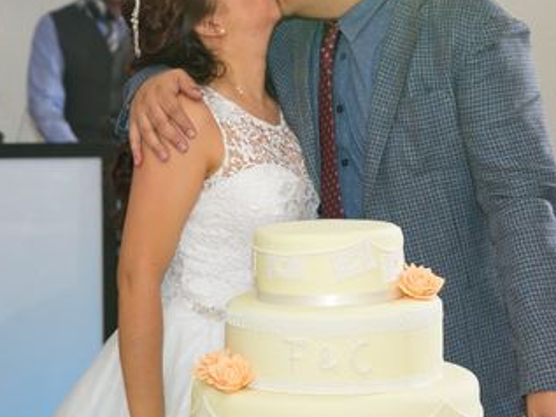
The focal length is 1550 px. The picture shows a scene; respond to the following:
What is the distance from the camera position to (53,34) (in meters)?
5.79

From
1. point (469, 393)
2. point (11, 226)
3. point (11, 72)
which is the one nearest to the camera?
point (469, 393)

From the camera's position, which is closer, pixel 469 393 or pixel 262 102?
pixel 469 393

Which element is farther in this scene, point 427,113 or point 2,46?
point 2,46

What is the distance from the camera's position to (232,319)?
178 cm

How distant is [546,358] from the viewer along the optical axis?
2.13m

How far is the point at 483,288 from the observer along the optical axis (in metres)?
2.53

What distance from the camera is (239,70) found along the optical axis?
2.63 meters

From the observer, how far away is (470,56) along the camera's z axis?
239 cm

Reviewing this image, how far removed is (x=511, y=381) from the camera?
255cm

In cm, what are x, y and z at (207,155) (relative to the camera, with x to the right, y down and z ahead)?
(-11, -9, 250)

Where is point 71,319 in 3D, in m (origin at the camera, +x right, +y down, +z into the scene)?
(-0.53, 0.29, 4.02)

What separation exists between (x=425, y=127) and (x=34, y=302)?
1.84 m

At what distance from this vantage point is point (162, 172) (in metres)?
2.42

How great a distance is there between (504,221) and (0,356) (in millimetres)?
2077

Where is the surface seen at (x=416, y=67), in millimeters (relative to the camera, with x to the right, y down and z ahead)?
(218, -222, 2434)

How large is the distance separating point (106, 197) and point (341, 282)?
229cm

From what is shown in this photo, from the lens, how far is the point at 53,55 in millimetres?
5784

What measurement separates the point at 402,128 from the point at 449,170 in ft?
0.33

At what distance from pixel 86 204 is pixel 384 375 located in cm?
236

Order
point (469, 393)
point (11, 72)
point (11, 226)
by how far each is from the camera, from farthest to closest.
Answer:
1. point (11, 72)
2. point (11, 226)
3. point (469, 393)

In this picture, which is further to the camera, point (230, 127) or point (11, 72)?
point (11, 72)

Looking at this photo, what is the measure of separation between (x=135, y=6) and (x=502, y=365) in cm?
84
